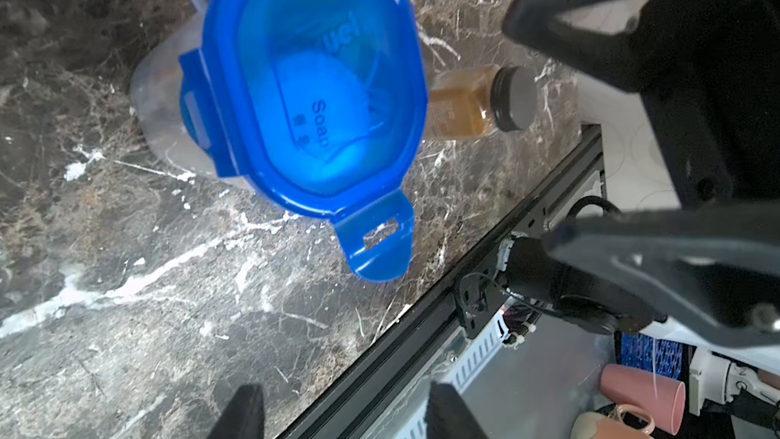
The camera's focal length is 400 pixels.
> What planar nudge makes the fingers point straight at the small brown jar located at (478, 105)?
0.096 m right, then 0.001 m up
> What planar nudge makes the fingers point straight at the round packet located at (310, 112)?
0.011 m left, then 0.049 m up
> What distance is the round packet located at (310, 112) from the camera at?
0.124 m
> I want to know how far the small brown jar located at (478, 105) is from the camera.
0.289 m
